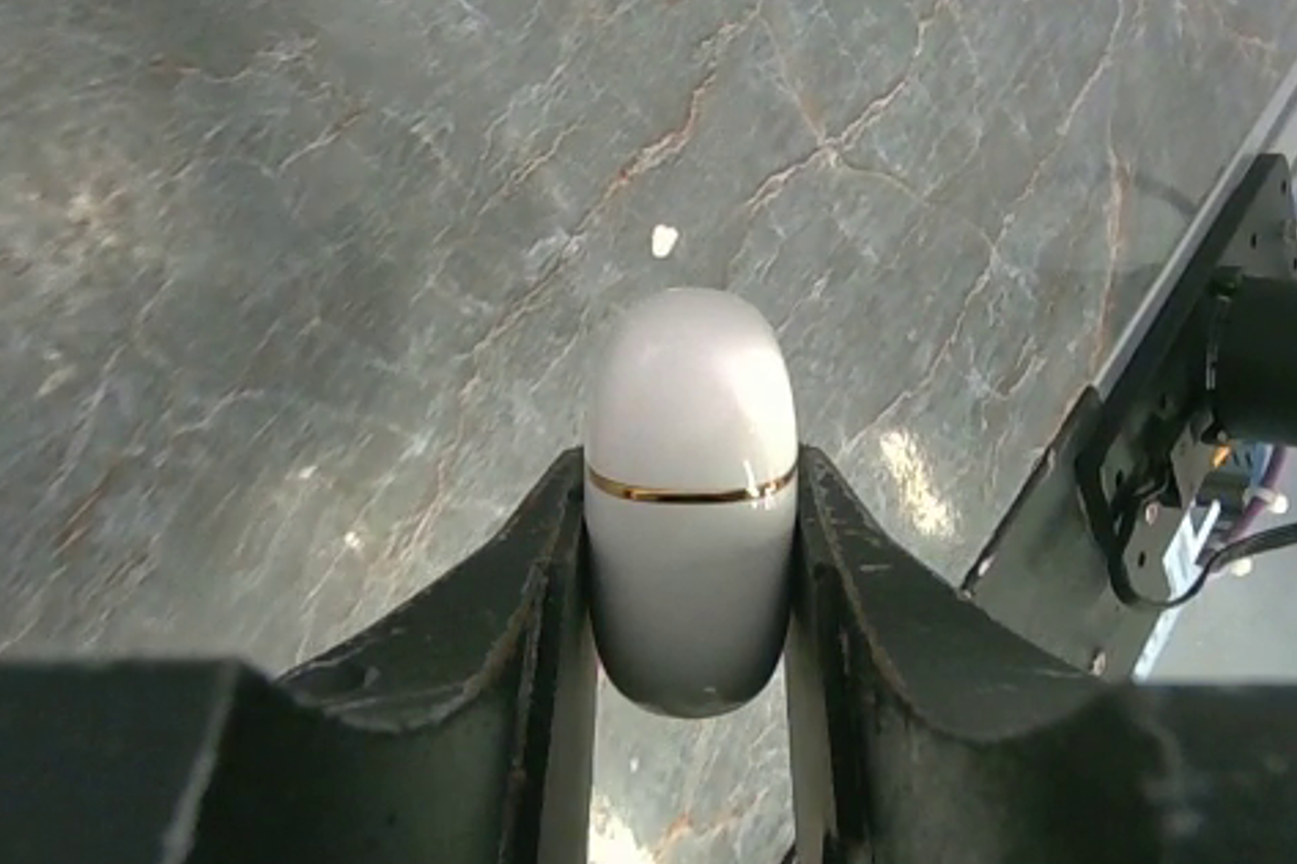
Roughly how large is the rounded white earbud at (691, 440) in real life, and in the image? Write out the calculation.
Real size ≈ 4.5 cm
Opposite edges: (691, 289), (691, 717)
Size in pixels = 717 - 289 = 428 px
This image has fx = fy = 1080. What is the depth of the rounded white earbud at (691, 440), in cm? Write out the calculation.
Depth = focal length · real size / size in pixels = 1080 · 4.5 / 428 = 11.4 cm
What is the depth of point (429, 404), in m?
0.183
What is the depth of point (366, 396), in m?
0.175
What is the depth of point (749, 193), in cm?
23.5
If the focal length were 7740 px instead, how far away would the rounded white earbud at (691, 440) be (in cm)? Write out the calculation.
Depth = focal length · real size / size in pixels = 7740 · 4.5 / 428 = 81.4 cm
